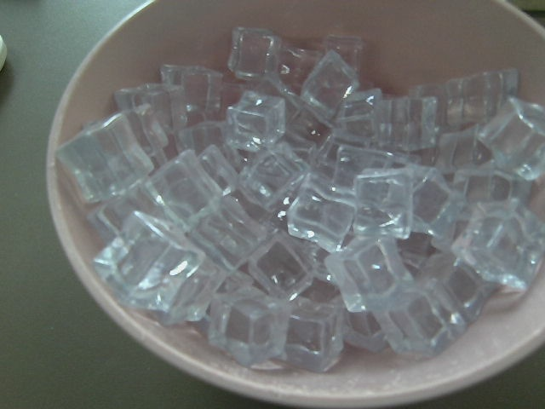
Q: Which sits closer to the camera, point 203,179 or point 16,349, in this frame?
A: Point 203,179
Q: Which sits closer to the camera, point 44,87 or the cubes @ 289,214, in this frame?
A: The cubes @ 289,214
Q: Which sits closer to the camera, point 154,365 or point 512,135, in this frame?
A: Point 512,135
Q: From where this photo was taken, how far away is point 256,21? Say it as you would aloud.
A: Eight inches
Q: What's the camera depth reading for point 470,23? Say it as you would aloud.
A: Seven inches
